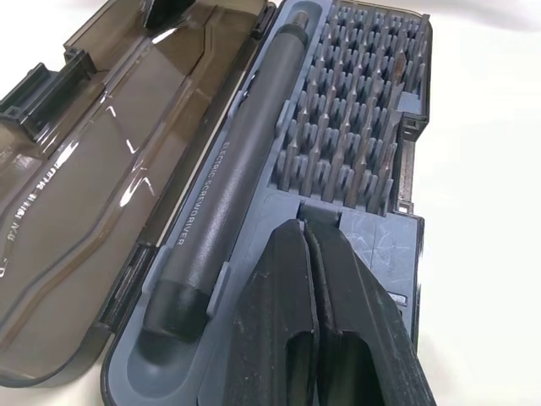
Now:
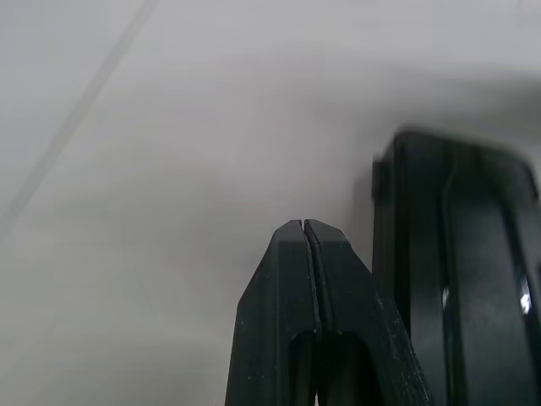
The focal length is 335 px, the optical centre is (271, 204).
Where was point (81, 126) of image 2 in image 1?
out of view
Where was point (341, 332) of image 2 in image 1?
on the gripper
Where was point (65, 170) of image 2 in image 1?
out of view
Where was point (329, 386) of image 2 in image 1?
on the gripper
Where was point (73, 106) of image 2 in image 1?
out of view
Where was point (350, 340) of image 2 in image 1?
on the gripper
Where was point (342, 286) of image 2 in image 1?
on the gripper
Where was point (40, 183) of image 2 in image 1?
out of view
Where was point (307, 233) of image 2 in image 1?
on the gripper
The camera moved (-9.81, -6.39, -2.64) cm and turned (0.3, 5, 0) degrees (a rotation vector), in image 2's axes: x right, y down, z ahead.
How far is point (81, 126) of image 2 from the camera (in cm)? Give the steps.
Match in image 1: out of view, so can't triangulate
Estimated depth ~ 19.8 cm
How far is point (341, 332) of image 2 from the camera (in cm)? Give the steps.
Match in image 1: it moves with the camera, so can't triangulate
Estimated depth ~ 5.5 cm
